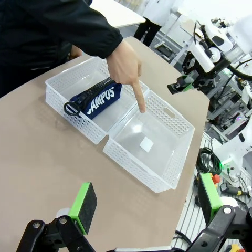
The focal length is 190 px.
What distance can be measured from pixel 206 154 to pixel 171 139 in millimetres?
359

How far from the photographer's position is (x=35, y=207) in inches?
13.47

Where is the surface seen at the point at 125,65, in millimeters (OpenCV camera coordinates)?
(-1, -141, 432)

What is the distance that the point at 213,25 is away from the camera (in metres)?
0.42

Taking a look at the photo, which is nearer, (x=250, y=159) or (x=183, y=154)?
(x=183, y=154)

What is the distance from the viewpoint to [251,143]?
0.79m

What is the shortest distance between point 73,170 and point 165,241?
300 mm

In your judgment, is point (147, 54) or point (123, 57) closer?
point (123, 57)

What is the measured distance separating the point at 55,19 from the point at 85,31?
0.243ft

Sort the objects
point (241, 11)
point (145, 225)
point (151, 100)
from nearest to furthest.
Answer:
point (145, 225) < point (151, 100) < point (241, 11)

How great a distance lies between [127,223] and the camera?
415mm

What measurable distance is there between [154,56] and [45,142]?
0.81m

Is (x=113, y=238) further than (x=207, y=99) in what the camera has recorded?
No

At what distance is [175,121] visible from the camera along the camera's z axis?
666 mm

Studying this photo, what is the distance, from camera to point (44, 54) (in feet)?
1.95

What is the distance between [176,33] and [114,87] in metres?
3.88

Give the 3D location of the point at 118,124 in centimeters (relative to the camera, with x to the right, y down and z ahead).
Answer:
(-1.8, -0.5, 48.9)

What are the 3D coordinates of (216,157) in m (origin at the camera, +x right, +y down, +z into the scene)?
(0.474, 0.163, 0.920)

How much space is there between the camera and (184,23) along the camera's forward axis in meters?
2.19

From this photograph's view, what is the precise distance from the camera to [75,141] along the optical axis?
1.585 feet

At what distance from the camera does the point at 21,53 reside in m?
0.54

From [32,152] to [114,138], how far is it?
9.22 inches

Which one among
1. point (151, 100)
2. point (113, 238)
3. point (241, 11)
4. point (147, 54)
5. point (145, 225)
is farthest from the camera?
point (241, 11)
